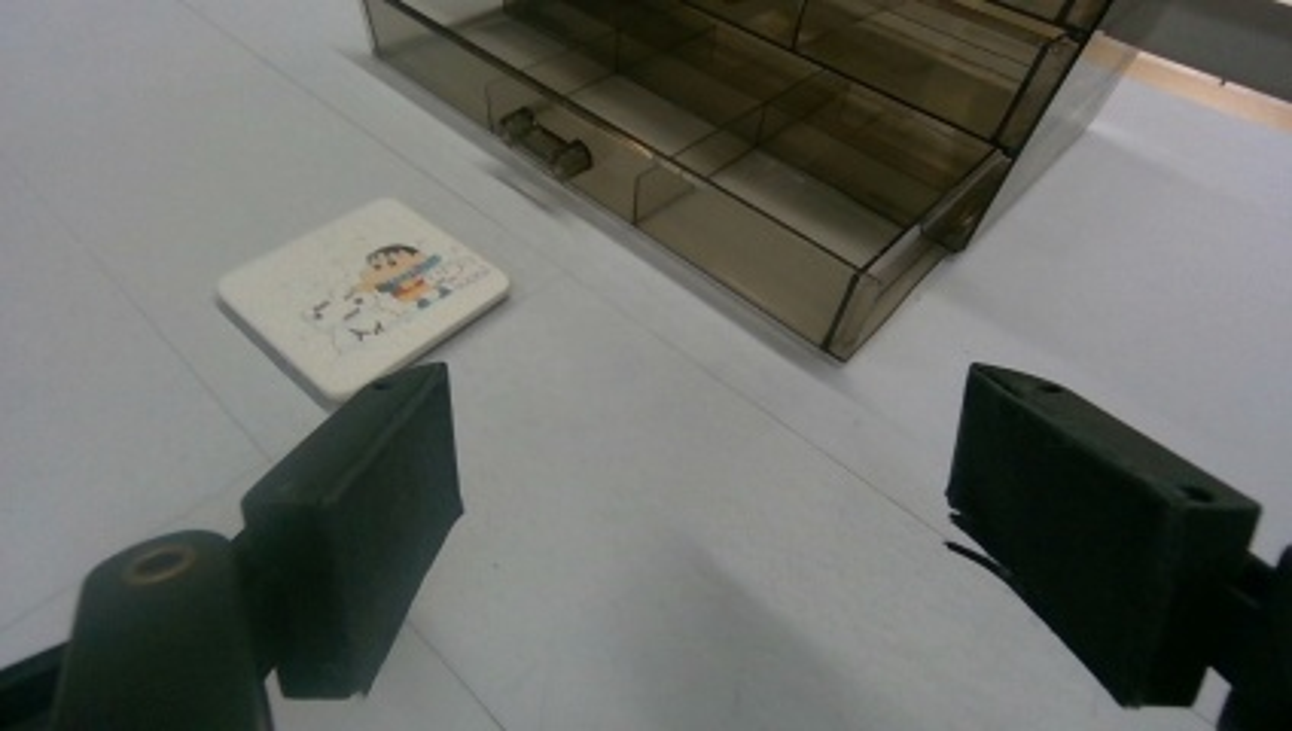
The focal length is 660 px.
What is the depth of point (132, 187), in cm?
20.4
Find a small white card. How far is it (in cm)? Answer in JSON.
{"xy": [351, 296], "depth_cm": 17.5}
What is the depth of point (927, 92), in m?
0.197
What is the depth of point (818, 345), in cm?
18.2
